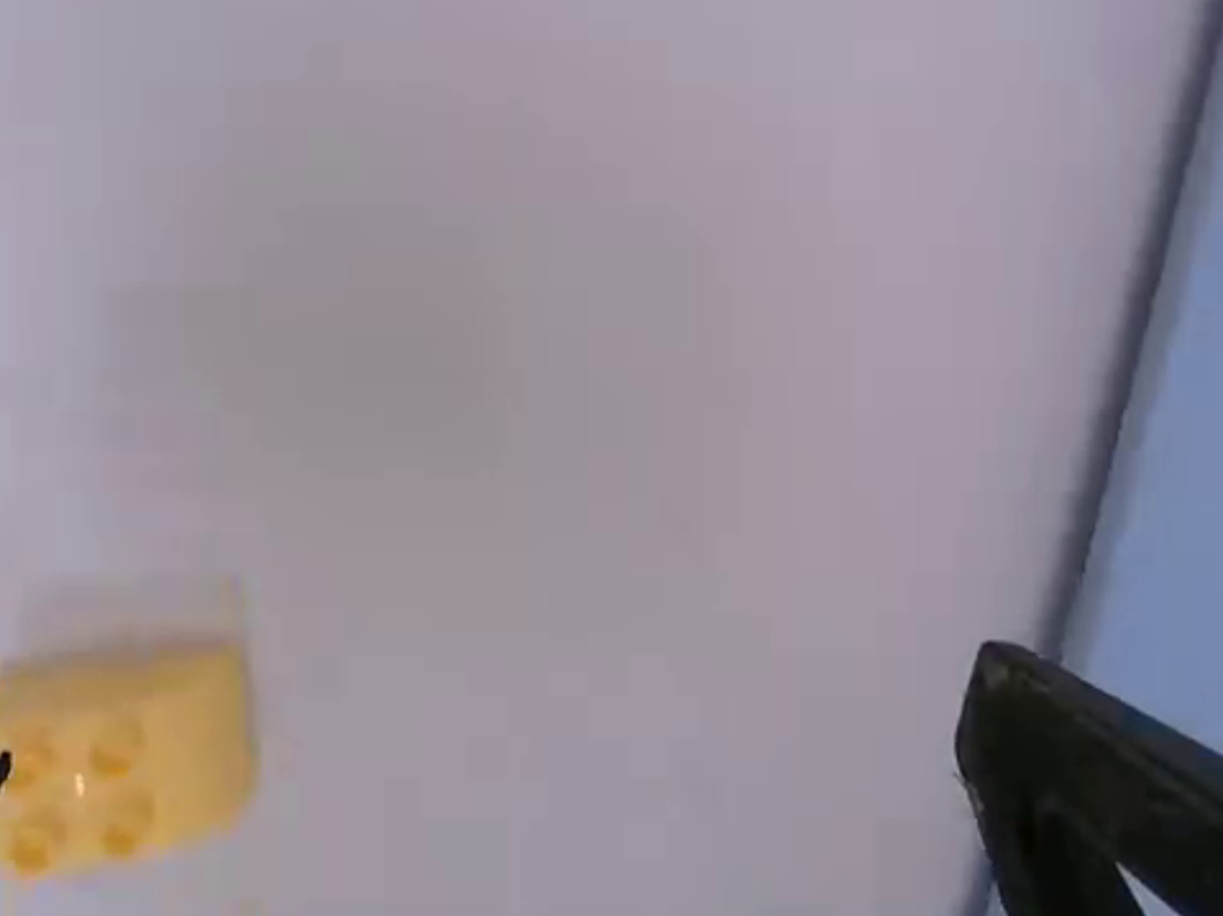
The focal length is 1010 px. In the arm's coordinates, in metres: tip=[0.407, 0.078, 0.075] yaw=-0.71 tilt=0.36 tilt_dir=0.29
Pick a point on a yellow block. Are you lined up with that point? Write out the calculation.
Yellow block: at (134, 750)
Where the gripper would land: (366, 430)
Error right in the picture ≈ -0.045 m
Error up in the picture ≈ -0.055 m
Picture right, in the arm's axes = (cos(yaw), sin(yaw)) = (cos(-0.71), sin(-0.71)) = (0.758, -0.652)
Picture up, in the arm's axes = (-sin(yaw), cos(yaw)) = (0.652, 0.758)
Move = error right × picture right + error up × picture up = -0.045 × (0.758, -0.652) + (-0.055) × (0.652, 0.758) = (-0.070, -0.012) m
Target = tip + move = (0.407, 0.078) + (-0.070, -0.012) = (0.337, 0.066) m
Length of the move = √((-0.070)² + (-0.012)²) = 0.071 m
Lined up (within 0.02 m)? 0.071 ≥ 0.02, so no
